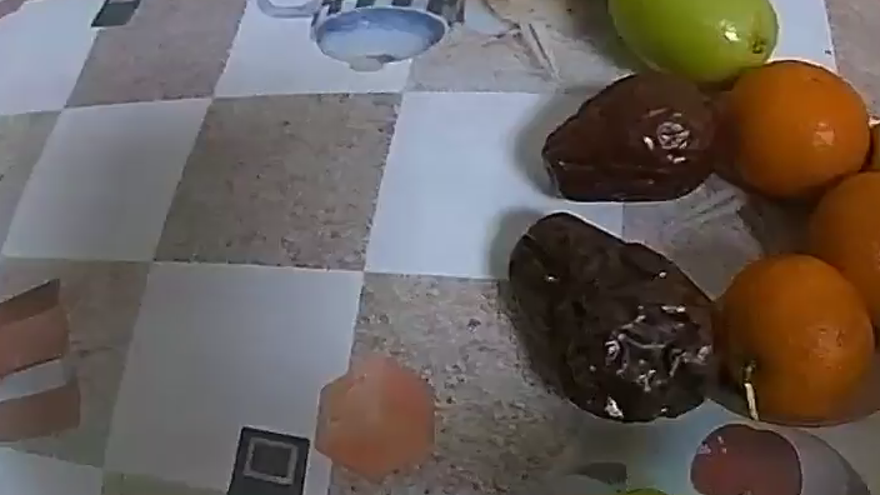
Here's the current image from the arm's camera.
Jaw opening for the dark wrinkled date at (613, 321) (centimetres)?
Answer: Just about 3.6 centimetres.
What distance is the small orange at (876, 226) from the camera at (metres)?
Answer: Looks like 0.163 metres.
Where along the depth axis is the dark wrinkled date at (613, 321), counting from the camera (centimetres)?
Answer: Looks like 15.6 centimetres.
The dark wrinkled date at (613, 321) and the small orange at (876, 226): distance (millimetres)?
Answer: Straight line: 66 millimetres.
